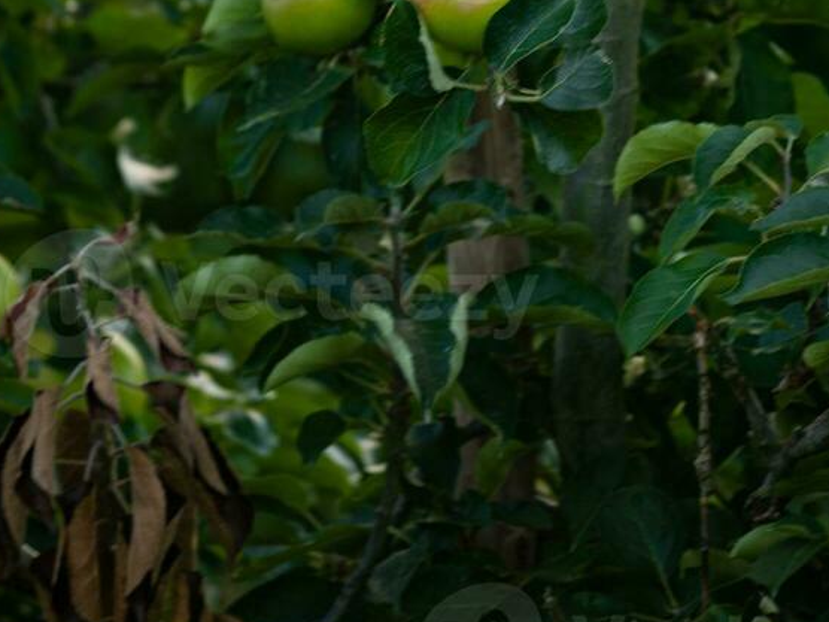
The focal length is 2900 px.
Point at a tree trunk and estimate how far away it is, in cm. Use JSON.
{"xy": [619, 42], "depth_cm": 169.3}
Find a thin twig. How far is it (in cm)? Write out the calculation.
Position in the image: (704, 460)
Endpoints: (701, 316), (704, 612)
Apparent span = sqrt((704 - 701)^2 + (612 - 316)^2) = 296 px
Actual span ≈ 15.9 cm
Depth = focal length * actual span / apparent span = 2900 * 15.9 / 296 = 155.8 cm
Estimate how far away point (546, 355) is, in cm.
175.9
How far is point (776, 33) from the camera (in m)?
1.79
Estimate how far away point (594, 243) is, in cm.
169.0
